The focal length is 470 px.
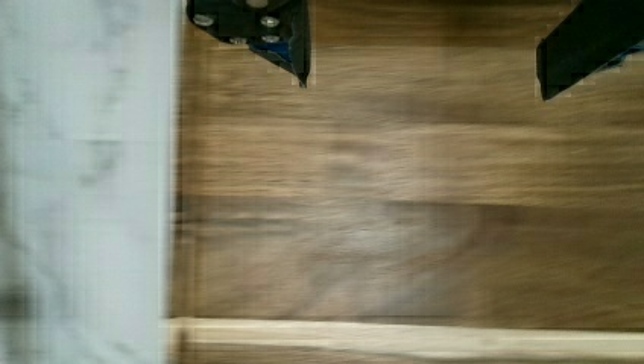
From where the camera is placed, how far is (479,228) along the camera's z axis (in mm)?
269

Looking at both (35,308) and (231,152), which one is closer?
(231,152)

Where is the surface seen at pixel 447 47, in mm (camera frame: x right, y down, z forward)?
(66, -72, 261)

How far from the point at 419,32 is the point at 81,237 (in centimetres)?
23.5

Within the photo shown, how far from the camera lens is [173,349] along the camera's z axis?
0.909 feet

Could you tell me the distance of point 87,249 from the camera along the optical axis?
0.288 meters

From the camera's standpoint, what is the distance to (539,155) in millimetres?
265

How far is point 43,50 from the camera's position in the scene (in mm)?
277

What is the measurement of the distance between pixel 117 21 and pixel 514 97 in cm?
23.2

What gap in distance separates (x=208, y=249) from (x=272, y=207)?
0.045 metres

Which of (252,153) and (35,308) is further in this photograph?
(35,308)

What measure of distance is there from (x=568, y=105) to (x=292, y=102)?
0.507ft

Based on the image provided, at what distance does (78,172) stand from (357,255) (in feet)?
0.574

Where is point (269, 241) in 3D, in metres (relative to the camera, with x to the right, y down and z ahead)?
(-0.034, 0.037, 0.271)

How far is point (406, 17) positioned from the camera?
0.851ft

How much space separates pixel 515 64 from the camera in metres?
0.261

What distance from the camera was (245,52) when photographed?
0.262m

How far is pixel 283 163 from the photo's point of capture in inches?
10.52

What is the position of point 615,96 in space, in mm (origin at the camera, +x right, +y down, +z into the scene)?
(160, -45, 262)

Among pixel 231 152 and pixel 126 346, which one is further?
pixel 126 346

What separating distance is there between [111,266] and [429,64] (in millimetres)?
224
